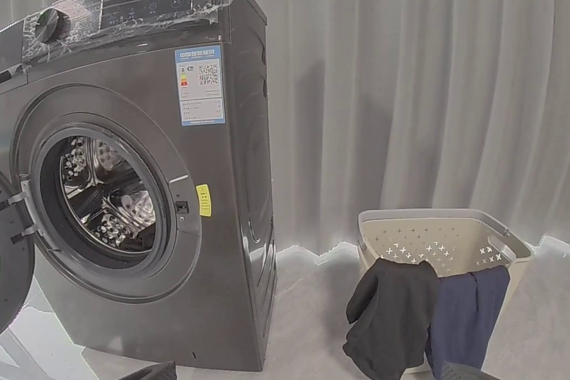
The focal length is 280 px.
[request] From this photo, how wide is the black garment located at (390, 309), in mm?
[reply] 167
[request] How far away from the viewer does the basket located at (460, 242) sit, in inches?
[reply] 29.4
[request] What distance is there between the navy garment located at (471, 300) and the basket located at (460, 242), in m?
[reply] 0.298
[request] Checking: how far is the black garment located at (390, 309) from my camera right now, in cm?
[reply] 48.7
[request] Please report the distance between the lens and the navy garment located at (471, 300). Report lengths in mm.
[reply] 493
